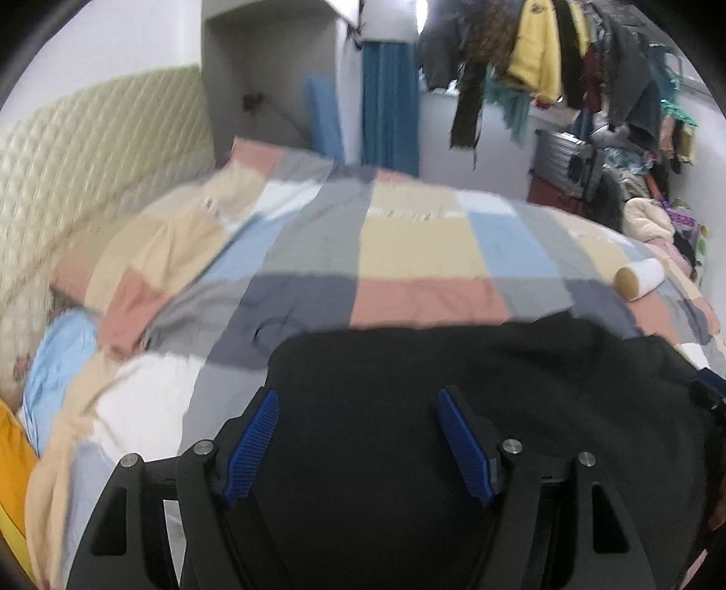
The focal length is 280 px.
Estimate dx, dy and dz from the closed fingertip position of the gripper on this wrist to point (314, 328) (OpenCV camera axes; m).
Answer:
(-0.057, -0.020, 0.218)

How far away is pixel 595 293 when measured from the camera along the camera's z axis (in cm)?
39.7

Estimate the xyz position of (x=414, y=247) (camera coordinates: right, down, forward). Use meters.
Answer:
(0.099, -0.125, 0.489)

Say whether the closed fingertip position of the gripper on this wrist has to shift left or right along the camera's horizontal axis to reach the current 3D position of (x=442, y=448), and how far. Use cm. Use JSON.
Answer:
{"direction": "right", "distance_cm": 3.4}

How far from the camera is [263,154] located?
686mm

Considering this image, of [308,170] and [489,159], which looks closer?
[308,170]

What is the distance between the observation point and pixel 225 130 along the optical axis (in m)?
0.88

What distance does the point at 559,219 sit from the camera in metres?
0.64

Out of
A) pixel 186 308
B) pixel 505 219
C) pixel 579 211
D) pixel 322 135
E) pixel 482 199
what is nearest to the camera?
pixel 186 308

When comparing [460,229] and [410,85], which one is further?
[410,85]

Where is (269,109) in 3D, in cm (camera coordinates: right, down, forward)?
(-43.5, -100.3, 102.5)

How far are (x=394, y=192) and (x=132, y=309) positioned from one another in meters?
0.64

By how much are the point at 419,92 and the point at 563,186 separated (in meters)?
1.18

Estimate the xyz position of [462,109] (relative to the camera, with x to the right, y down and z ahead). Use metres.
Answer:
(0.478, -0.960, 0.964)

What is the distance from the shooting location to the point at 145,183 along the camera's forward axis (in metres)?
0.55

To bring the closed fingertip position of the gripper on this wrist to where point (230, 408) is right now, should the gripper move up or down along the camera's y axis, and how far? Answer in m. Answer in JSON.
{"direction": "down", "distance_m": 0.060}

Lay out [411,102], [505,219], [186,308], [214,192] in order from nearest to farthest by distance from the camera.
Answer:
[186,308]
[214,192]
[505,219]
[411,102]

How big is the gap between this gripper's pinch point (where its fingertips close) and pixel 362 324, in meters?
0.23

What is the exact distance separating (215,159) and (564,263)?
3.926ft

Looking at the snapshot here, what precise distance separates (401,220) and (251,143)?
541 millimetres

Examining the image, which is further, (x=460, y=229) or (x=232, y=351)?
(x=460, y=229)

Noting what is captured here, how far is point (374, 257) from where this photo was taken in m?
0.46

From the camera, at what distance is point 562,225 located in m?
0.61

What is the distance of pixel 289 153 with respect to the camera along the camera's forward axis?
740 mm

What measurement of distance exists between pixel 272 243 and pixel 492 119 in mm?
2063

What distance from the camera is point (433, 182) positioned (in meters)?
2.00

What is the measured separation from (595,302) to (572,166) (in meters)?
1.53
